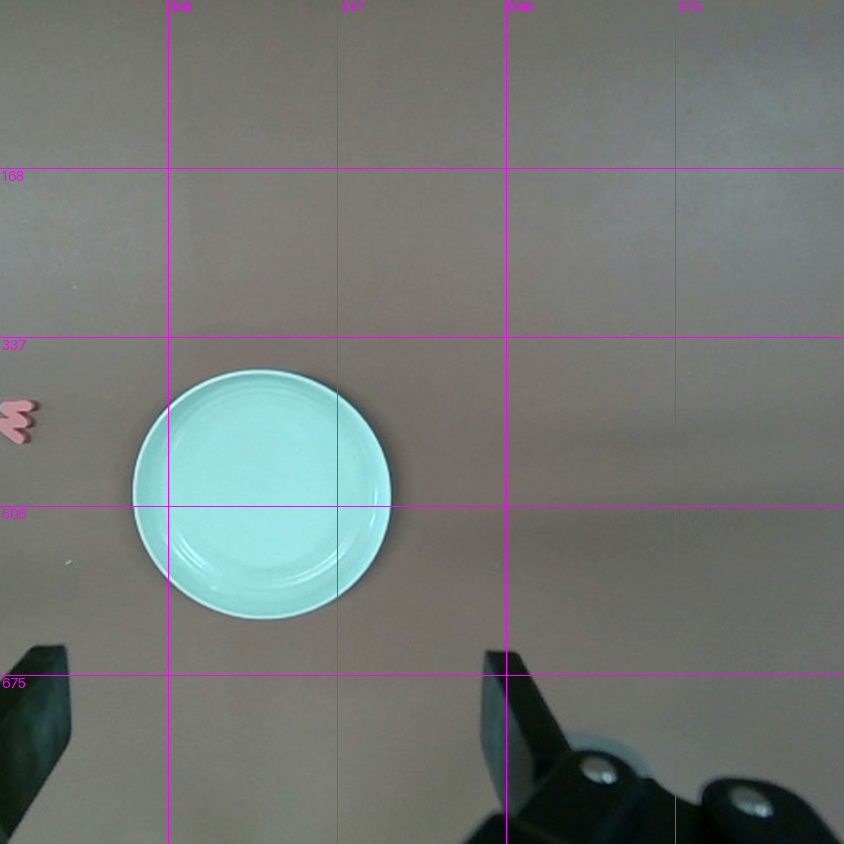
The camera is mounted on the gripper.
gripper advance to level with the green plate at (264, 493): 39.4 cm.
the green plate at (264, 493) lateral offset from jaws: Left: 3.6 cm.
